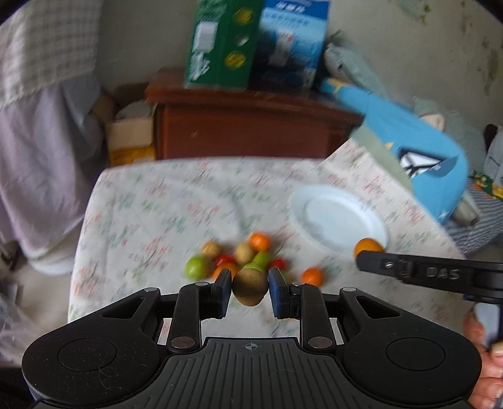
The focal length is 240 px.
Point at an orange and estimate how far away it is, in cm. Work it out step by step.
Pixel: (259, 240)
Edge pixels: (252, 234), (268, 250)
Size in pixels = √((268 − 252)² + (250 − 234)²) = 23 px
True size ≈ 3.2 cm
Distance from the camera = focal length × true size / size in pixels = 240 × 3.2 / 23 = 33.4 cm
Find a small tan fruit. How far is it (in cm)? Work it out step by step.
Pixel: (243, 253)
Edge pixels: (237, 245), (249, 261)
Size in pixels = √((249 − 237)² + (261 − 245)²) = 20 px
True size ≈ 2.7 cm
Distance from the camera = focal length × true size / size in pixels = 240 × 2.7 / 20 = 32.4 cm
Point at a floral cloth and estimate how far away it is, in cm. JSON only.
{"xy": [151, 216], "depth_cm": 35.8}
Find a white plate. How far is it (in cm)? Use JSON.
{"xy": [329, 216], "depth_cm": 43.5}
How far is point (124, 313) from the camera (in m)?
0.077
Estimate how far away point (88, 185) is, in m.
0.496
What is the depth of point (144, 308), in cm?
7.7
